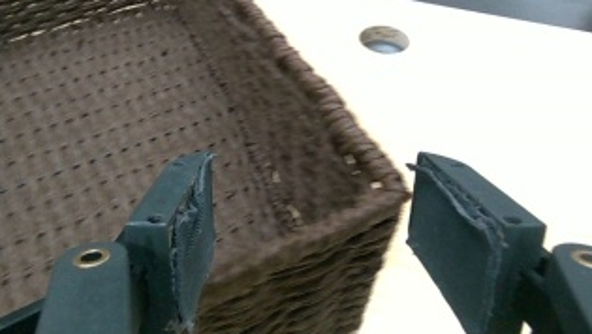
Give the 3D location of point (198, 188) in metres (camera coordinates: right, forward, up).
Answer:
(-0.021, 0.089, -0.005)

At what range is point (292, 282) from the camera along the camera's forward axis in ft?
0.50

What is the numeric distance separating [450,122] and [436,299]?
5.76 inches

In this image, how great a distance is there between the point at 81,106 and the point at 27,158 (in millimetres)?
59

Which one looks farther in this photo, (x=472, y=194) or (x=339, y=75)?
(x=339, y=75)

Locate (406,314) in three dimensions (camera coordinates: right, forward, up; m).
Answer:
(0.060, 0.226, -0.080)

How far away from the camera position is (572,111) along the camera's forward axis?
13.00 inches

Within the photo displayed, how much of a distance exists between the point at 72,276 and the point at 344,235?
10.1cm

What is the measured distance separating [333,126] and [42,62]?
0.984 ft

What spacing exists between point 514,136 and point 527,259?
274 mm

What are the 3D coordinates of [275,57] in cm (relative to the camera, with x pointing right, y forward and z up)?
(-1.2, 22.3, 6.1)

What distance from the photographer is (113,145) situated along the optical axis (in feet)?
0.96

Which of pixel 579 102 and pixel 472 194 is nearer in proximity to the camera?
pixel 472 194

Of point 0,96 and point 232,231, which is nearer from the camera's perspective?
point 232,231

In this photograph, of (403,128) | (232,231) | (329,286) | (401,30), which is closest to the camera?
(329,286)

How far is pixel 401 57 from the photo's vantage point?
37.7 cm

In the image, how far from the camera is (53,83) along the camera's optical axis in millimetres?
332

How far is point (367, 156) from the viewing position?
0.17 meters

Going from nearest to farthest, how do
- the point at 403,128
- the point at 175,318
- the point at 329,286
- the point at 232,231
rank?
the point at 175,318
the point at 329,286
the point at 232,231
the point at 403,128

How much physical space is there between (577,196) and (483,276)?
253mm

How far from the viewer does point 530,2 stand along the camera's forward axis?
5.274ft

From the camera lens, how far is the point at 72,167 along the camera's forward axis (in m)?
0.28

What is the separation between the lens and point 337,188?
0.655 feet
